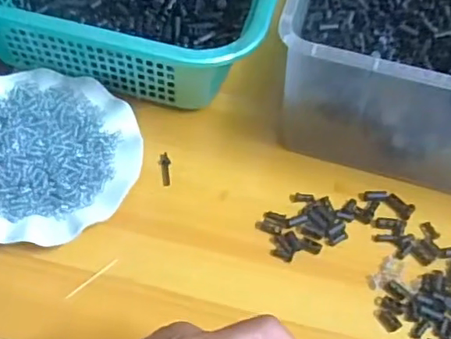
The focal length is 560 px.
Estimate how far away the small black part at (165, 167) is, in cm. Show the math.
Endpoints: (165, 152), (165, 186)
Physical size: about 3.1 cm
Size in the image = 186 - 152 = 34 px
Depth = focal length * physical size / size in the image = 560 * 3.1 / 34 = 51.1 cm
